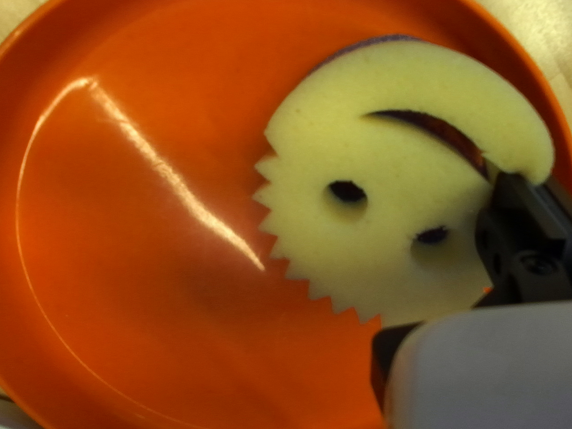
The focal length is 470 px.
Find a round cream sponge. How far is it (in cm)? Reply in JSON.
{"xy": [406, 171], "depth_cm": 15.0}
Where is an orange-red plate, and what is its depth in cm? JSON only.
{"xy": [152, 330], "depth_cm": 21.5}
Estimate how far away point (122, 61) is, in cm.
17.3
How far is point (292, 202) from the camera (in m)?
0.163
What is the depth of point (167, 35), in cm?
17.1
